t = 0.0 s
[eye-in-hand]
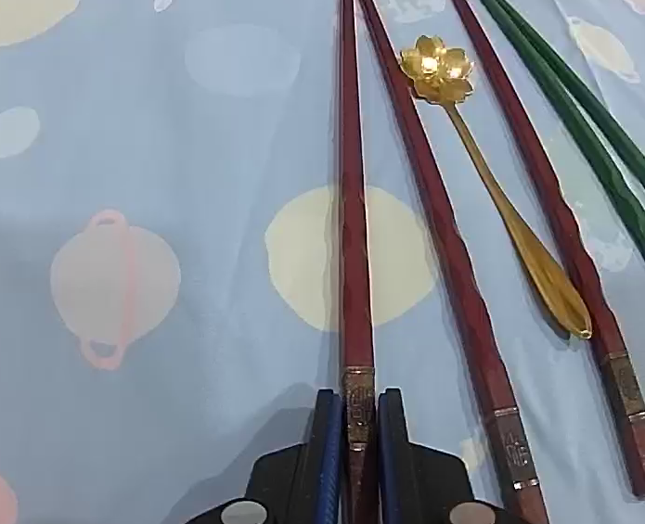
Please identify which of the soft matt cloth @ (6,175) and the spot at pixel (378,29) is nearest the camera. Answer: The soft matt cloth @ (6,175).
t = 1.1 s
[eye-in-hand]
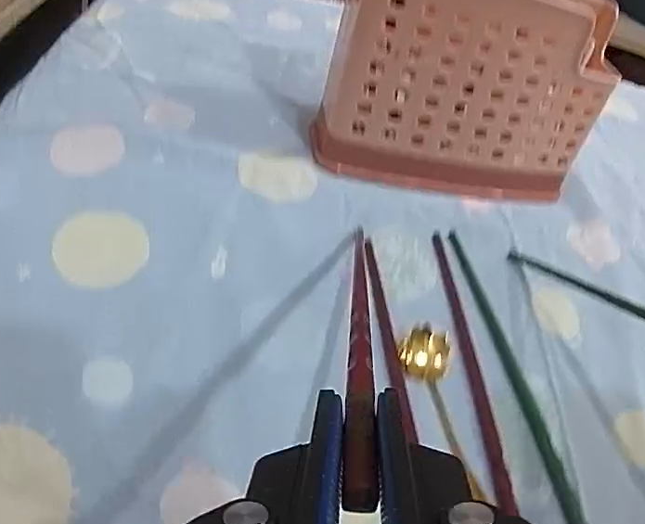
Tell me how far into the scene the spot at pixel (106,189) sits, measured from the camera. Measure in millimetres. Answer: 312 mm.
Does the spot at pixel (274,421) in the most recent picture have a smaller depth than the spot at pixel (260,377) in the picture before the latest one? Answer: No.
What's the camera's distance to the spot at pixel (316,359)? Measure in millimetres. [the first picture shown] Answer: 135 mm.
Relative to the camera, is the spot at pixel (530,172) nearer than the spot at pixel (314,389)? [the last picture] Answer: No.
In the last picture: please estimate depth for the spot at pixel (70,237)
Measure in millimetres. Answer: 284 mm.
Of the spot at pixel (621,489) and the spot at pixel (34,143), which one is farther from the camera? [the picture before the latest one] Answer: The spot at pixel (34,143).
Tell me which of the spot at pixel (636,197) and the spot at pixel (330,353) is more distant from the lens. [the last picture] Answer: The spot at pixel (636,197).
